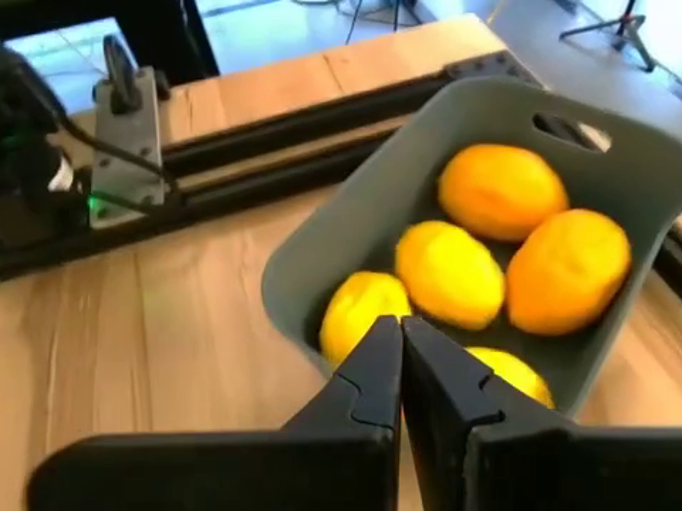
Question: the depth at the blue-grey basket at (311, 270) (centimetres)?
Answer: about 22.4 cm

Question: How far from the blue-grey basket at (311, 270) is the surface at (83, 429) (centimetres)?
Answer: about 15.8 cm

Question: how far apart the surface at (681, 127) and the surface at (642, 271)
Report lengths in centimetres.
Answer: about 180.8 cm

Question: The surface at (120, 182) and the surface at (272, 163): distance (centimetres)?
Answer: about 10.9 cm

Question: Which is closest to the camera between the surface at (120, 182) and the surface at (642, 271)?
Answer: the surface at (642, 271)

Question: Give me the depth of the surface at (681, 127). Report lengths in centimetres.
Answer: about 158.8 cm

Question: how much farther is the surface at (272, 163) compared to the surface at (33, 108)
Report lengths in centimetres.
Answer: about 8.2 cm

Question: Work out how far the surface at (83, 429) is from the camera's viewpoint. Report lengths in centimetres.
Answer: about 25.6 cm

